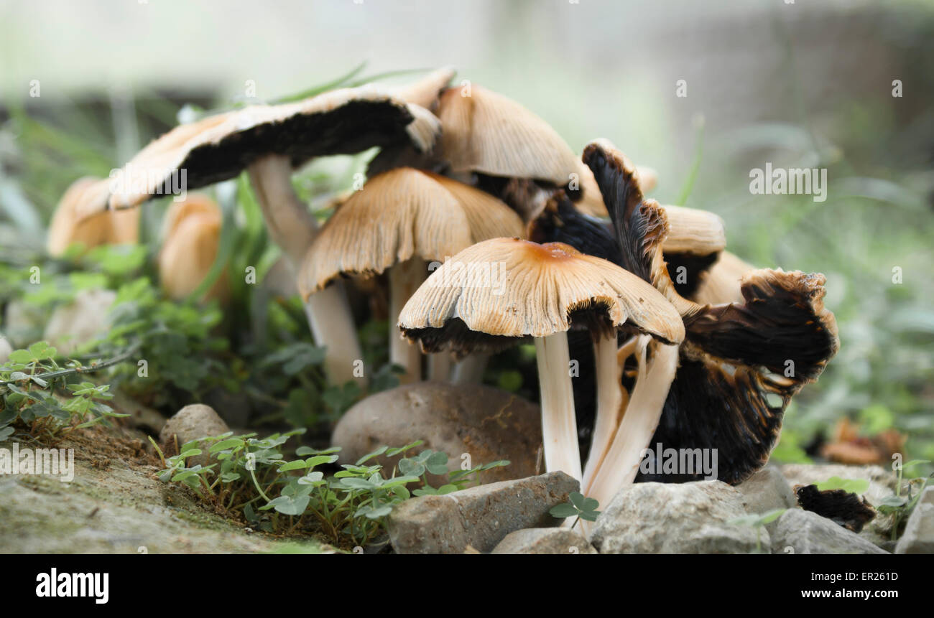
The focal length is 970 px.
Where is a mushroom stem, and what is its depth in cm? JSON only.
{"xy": [295, 247], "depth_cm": 16.1}
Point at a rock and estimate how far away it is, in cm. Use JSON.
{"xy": [447, 427], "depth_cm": 14.1}
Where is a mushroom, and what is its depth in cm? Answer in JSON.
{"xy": [271, 174], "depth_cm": 15.9}
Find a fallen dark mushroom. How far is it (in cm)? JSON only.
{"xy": [721, 341], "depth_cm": 13.4}
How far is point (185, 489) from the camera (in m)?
0.122
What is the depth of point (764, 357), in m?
0.132
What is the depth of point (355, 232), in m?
0.143
